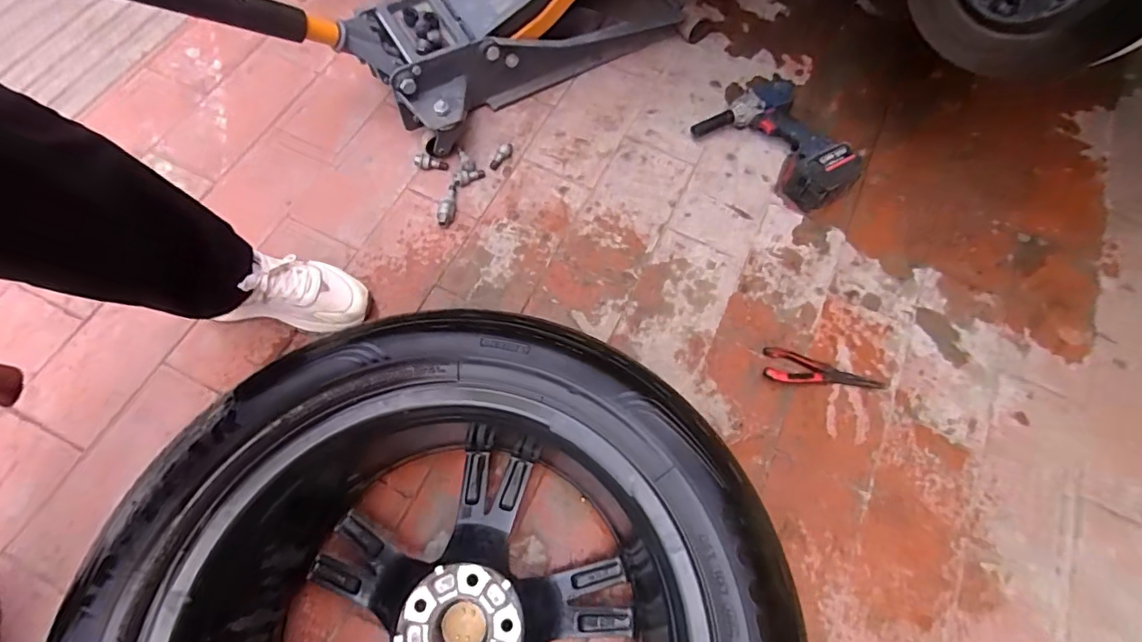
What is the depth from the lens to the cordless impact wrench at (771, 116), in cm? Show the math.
Edge pixels: (734, 99), (833, 200)
Real size parallel to the image plane ≈ 27.2 cm
Apparent size = √((833 - 734)² + (200 - 99)²) = 141 px
Focal length ≈ 520 px
Distance from the camera = focal length × real size / apparent size = 520 × 27.2 / 141 = 100.3 cm
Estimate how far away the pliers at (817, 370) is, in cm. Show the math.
Edge pixels: (762, 354), (886, 384)
Real size parallel to the image plane ≈ 20.9 cm
Apparent size = √((886 - 762)² + (384 - 354)²) = 128 px
Distance from the camera = focal length × real size / apparent size = 520 × 20.9 / 128 = 84.9 cm
